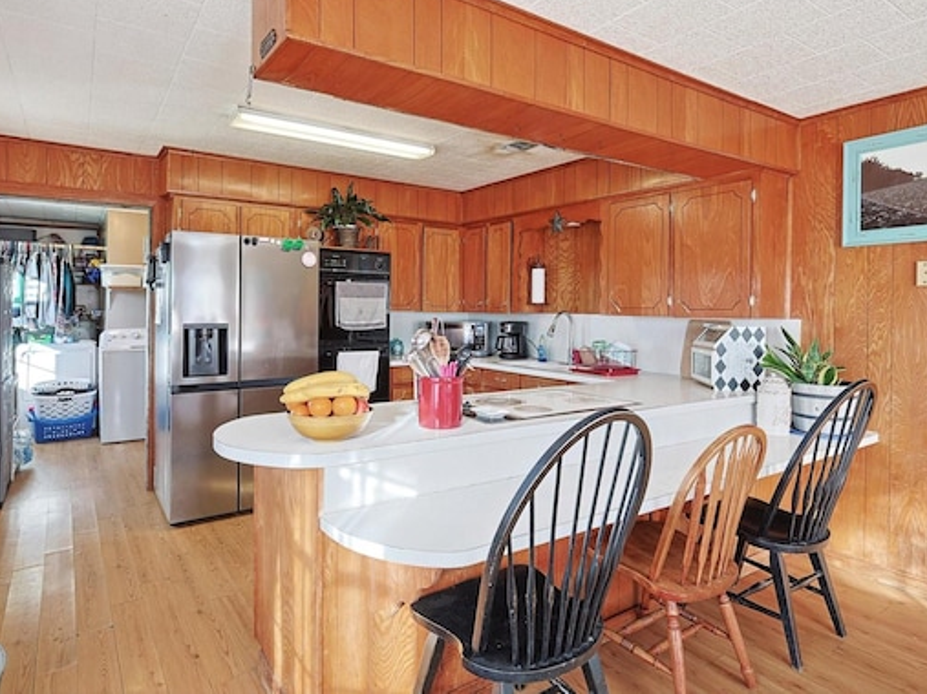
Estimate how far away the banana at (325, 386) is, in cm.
179.5
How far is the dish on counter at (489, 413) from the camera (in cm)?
224.2
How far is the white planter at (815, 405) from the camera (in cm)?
275.8
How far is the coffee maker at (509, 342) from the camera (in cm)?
503.1
